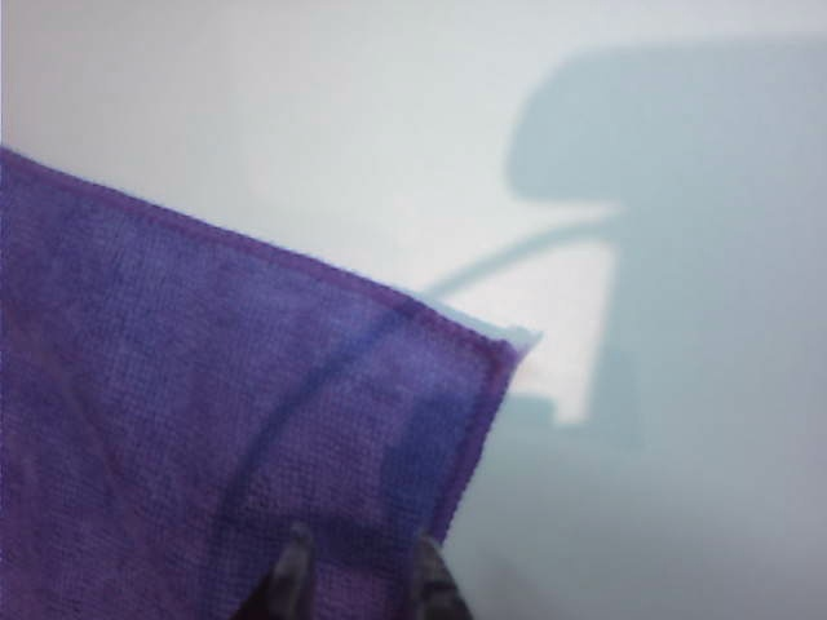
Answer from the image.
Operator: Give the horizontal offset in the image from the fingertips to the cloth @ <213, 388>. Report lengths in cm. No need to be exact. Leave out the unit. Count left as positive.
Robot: +4
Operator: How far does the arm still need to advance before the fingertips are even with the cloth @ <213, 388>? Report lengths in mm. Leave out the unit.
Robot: 46
